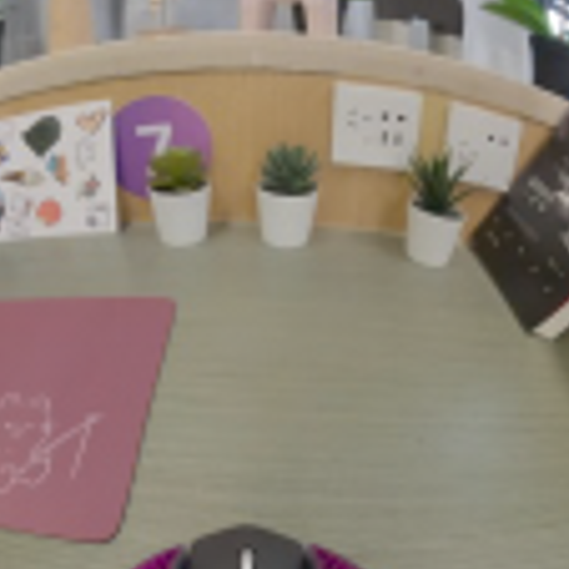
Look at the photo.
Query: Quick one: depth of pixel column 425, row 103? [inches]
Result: Approximately 16.2 in
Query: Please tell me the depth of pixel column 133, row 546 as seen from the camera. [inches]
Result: Approximately 7.0 in
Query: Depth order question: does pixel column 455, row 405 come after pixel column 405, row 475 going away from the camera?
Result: Yep
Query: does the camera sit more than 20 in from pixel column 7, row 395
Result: Nope
